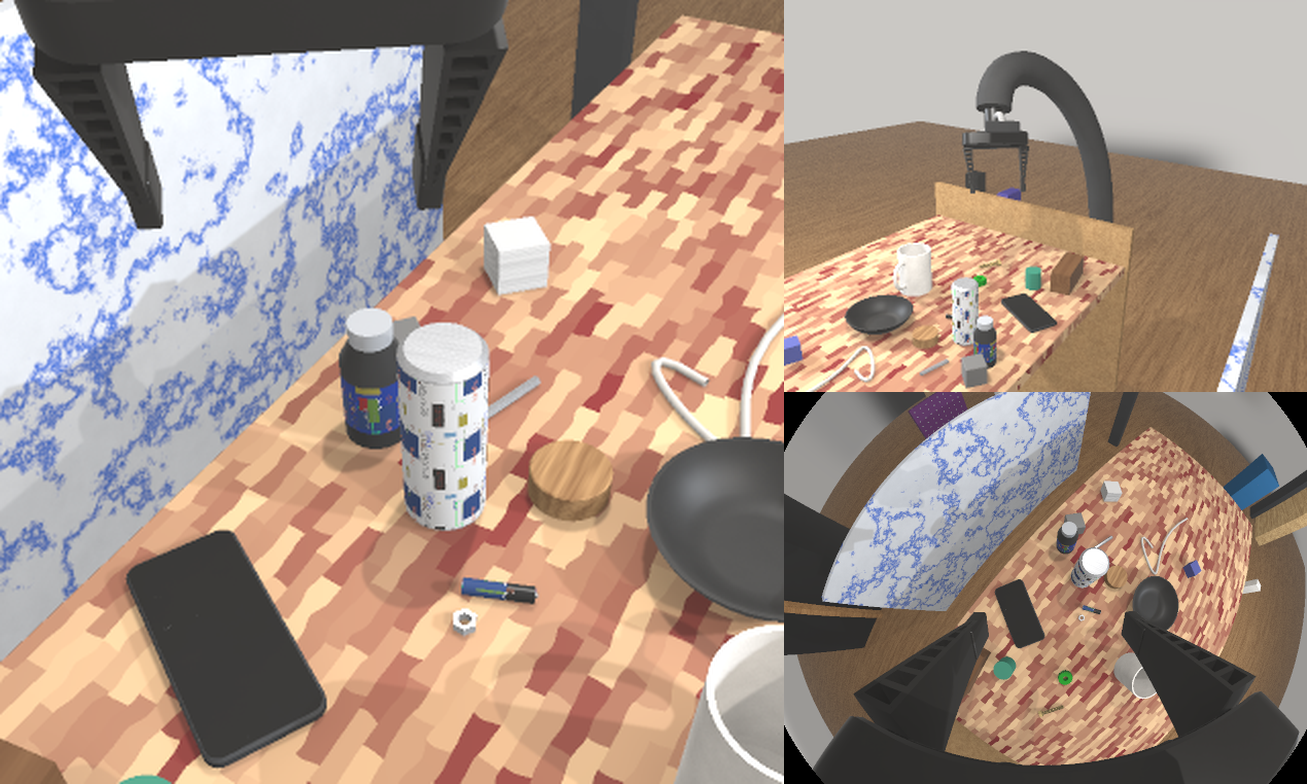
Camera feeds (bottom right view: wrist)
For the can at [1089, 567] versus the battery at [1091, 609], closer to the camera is the can.
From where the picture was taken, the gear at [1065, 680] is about 0.383 m away.
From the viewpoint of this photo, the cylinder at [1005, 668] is 0.358 m away.
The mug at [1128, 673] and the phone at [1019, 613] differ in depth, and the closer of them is the mug.
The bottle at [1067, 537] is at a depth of 0.357 m.
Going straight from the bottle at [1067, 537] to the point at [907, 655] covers 1.381 m.
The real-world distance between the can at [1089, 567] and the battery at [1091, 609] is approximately 0.143 m.
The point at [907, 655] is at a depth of 1.020 m.
